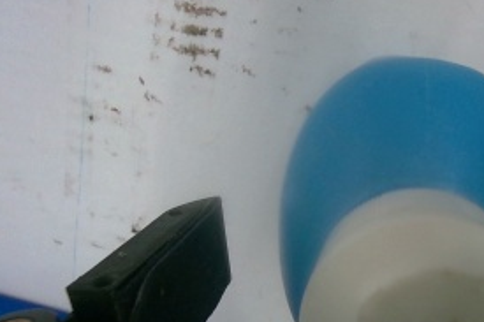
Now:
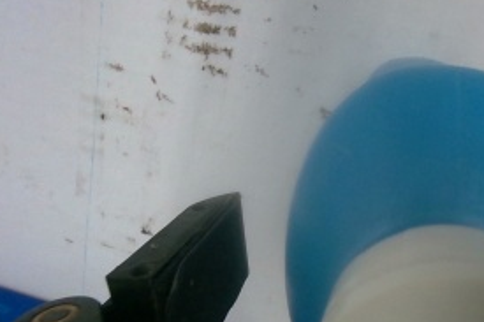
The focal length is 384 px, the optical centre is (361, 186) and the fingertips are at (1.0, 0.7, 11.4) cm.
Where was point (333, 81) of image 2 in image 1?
[318, 80]
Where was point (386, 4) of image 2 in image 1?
[367, 6]
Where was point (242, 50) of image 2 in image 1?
[228, 51]
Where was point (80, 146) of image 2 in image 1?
[68, 148]
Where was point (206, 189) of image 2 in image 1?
[195, 187]
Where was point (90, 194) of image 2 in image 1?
[79, 195]
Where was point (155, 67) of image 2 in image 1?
[143, 69]
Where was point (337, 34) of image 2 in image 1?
[320, 34]
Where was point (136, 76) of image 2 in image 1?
[124, 78]
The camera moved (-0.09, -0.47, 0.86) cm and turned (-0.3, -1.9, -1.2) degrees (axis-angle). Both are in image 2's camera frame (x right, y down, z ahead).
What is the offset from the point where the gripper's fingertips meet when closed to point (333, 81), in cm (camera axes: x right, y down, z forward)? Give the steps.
In image 1: (318, 80)
Lens distortion: small
With the camera's turn undone = (318, 80) rotated by (0.3, 1.9, 1.2) degrees = (333, 77)
Shift in y = 77 − 81 = -4 px, too small to triangulate
Depth by eye ≈ 21.3 cm
Right of the camera = (x − centre x) × depth ÷ focal length = (333 − 361) × 21.3 ÷ 384 = -1.6 cm
Down from the camera = (y − centre y) × depth ÷ focal length = (81 − 186) × 21.3 ÷ 384 = -5.8 cm
Offset = (right, down, depth) − fingertips = (-1.6, -5.8, 21.3) − (1.0, 0.7, 11.4) = (-2.6, -6.5, 9.9) cm
Is that point where the fingertips would close? no
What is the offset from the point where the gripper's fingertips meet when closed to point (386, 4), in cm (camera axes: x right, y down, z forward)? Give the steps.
In image 1: (367, 6)
Lens distortion: small
With the camera's turn undone = (367, 6) rotated by (0.3, 1.9, 1.2) degrees = (384, 4)
Shift in x = 384 − 386 = -2 px, too small to triangulate
Depth by eye ≈ 19.9 cm
Right of the camera = (x − centre x) × depth ÷ focal length = (386 − 361) × 19.9 ÷ 384 = 1.3 cm
Down from the camera = (y − centre y) × depth ÷ focal length = (4 − 186) × 19.9 ÷ 384 = -9.4 cm
Offset = (right, down, depth) − fingertips = (1.3, -9.4, 19.9) − (1.0, 0.7, 11.4) = (0.3, -10.1, 8.5) cm
Is that point where the fingertips would close? no
